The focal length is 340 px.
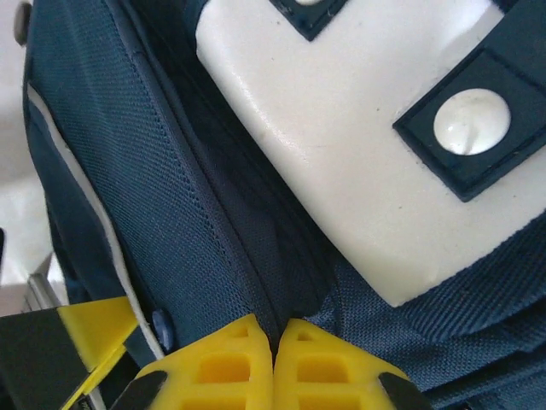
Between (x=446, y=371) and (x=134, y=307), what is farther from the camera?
(x=134, y=307)

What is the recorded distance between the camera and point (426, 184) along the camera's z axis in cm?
8.3

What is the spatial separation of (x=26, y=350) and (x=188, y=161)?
0.132 metres

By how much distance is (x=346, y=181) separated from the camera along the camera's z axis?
0.304 ft

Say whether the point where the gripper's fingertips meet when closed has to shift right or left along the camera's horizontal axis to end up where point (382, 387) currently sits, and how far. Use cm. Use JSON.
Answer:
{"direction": "right", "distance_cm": 1.9}

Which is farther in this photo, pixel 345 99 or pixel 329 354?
pixel 345 99

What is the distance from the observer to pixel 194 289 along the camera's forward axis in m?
0.125

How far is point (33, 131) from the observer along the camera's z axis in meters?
0.223

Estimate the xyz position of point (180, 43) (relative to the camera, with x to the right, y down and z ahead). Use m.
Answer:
(-0.034, -0.061, 0.124)

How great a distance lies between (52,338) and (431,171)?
0.589ft

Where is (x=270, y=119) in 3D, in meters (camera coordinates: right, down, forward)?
(-0.001, -0.026, 0.100)

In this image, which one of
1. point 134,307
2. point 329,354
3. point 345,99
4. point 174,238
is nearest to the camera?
point 329,354

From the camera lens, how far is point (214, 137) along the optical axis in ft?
0.381

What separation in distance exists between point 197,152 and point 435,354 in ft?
0.305

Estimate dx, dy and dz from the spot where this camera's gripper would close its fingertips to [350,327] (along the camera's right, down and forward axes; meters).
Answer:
(0.024, 0.002, 0.014)

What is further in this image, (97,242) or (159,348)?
(97,242)

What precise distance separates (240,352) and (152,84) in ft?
0.286

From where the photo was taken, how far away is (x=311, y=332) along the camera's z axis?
0.264 ft

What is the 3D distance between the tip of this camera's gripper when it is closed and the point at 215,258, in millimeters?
31

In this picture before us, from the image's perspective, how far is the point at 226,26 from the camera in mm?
105

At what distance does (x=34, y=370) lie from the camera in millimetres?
154

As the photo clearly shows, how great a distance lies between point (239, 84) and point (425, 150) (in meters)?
0.058

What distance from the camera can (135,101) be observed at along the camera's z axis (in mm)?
118

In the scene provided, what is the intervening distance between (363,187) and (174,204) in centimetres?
6.3

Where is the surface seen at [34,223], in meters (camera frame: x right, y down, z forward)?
(-0.393, 0.026, 0.549)

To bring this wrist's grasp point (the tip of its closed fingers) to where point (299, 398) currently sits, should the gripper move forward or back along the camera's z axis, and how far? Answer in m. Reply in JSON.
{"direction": "back", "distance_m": 0.037}

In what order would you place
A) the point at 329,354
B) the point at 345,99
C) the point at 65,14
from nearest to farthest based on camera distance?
the point at 329,354, the point at 345,99, the point at 65,14
